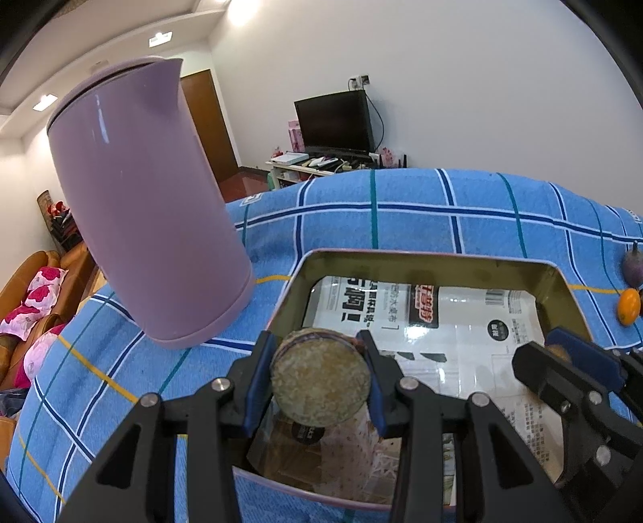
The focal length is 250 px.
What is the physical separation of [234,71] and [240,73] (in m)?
0.196

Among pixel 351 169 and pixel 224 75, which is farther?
pixel 224 75

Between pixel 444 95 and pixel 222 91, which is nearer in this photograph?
pixel 444 95

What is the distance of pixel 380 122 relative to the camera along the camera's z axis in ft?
4.531

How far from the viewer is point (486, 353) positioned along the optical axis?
0.440 feet

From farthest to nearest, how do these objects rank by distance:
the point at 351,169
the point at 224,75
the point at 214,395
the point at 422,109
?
1. the point at 224,75
2. the point at 351,169
3. the point at 422,109
4. the point at 214,395

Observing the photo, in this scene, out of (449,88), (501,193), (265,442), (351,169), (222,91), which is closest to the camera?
(265,442)

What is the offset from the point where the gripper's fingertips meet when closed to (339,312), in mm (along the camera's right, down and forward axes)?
(19, -7, 55)

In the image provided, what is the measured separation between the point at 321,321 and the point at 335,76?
1965 millimetres

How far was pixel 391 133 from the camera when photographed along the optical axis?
1.372 meters

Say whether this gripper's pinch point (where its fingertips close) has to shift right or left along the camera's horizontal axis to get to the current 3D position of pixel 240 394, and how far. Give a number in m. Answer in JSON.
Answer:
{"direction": "left", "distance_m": 0.025}

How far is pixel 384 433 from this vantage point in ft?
0.212

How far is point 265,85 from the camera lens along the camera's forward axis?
2.112 meters

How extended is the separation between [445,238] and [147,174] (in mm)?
245

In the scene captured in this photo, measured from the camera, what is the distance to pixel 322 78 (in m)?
1.511

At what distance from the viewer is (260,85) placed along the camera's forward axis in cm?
216.6

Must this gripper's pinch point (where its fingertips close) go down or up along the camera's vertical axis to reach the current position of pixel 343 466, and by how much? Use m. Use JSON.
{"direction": "down", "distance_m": 0.069}

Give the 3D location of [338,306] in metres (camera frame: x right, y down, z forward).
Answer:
(0.018, 0.024, 0.188)

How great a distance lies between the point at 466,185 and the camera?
0.212 meters

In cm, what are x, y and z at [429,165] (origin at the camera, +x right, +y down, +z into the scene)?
(70.3, -67.1, 128.8)

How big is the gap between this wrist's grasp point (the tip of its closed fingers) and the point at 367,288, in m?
0.077

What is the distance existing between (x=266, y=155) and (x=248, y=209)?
3111mm

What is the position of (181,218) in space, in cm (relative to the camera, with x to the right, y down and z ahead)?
(-9.4, -4.0, 15.2)

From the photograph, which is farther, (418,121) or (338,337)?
(418,121)

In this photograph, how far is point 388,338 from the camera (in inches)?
6.45

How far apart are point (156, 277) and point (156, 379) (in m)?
0.090

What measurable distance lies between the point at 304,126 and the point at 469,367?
84.12 inches
